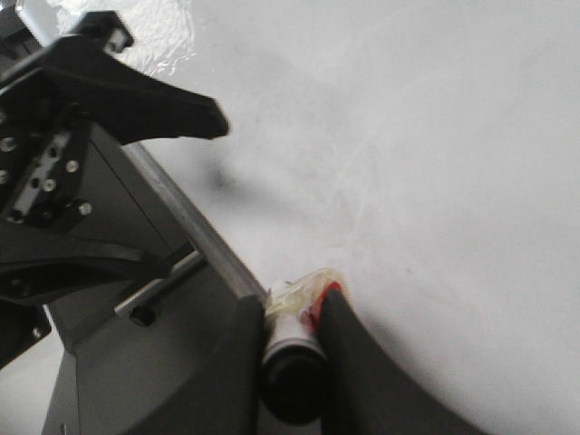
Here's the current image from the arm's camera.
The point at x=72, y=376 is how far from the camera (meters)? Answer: Roughly 0.425 m.
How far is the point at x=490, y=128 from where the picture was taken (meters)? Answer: It's roughly 0.192 m from the lens.
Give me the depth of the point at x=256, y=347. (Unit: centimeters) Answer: I'd estimate 8.6 cm.
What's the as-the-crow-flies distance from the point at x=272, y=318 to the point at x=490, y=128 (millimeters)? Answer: About 137 mm, straight-line.
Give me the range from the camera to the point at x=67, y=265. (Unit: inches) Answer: 7.6 in.
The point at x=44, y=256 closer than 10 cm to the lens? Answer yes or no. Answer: no
